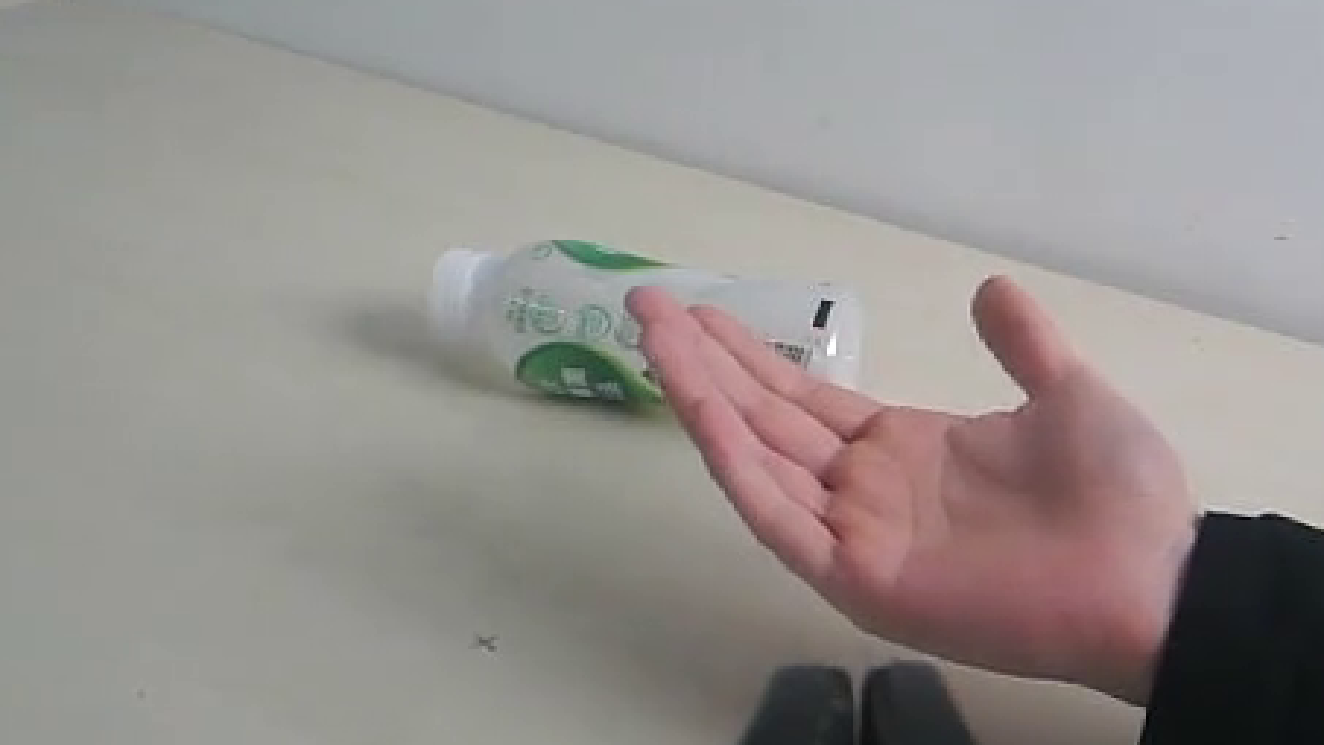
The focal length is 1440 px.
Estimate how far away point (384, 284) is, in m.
0.673
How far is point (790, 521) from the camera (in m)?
0.371
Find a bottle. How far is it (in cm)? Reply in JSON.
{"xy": [545, 308], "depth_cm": 56.8}
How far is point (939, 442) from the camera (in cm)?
39.0
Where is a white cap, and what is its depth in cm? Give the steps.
Position in the image: (460, 267)
Endpoints: (438, 335), (469, 253)
Size in pixels = √((469 − 438)² + (335 − 253)²) = 88 px
True size ≈ 3.6 cm
Depth = focal length × true size / size in pixels = 1440 × 3.6 / 88 = 58.9 cm
